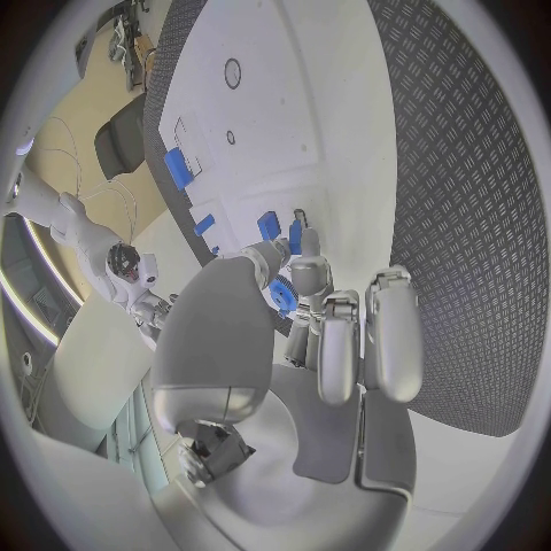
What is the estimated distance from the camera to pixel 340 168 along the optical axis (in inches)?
3.70

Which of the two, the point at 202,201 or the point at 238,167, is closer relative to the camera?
the point at 238,167

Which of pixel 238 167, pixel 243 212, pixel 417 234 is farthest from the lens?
pixel 243 212

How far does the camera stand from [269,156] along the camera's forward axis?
0.120 meters

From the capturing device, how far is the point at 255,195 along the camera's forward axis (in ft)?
0.527

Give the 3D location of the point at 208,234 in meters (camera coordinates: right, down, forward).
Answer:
(-0.152, -0.075, 0.317)

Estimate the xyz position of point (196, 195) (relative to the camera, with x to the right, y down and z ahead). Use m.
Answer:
(-0.166, -0.135, 0.279)

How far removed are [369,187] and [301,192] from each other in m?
0.054

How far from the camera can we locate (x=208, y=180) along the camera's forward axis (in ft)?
0.717

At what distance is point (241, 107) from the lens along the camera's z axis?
103 mm

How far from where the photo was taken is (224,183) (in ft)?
0.627

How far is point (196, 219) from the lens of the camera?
12.59 inches

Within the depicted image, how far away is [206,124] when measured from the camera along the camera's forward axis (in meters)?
0.143

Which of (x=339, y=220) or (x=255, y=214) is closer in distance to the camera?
(x=339, y=220)

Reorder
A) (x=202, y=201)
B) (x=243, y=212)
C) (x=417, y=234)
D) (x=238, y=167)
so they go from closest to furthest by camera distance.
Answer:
(x=417, y=234)
(x=238, y=167)
(x=243, y=212)
(x=202, y=201)

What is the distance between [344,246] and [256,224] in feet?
0.364

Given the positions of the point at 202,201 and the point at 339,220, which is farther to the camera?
the point at 202,201

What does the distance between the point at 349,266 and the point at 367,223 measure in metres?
0.043

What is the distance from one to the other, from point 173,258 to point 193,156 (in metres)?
1.138

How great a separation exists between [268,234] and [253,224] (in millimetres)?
56

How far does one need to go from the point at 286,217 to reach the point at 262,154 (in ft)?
0.173

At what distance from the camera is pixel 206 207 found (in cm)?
24.9

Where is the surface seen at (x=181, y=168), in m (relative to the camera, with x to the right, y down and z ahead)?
(-0.169, -0.154, 0.219)
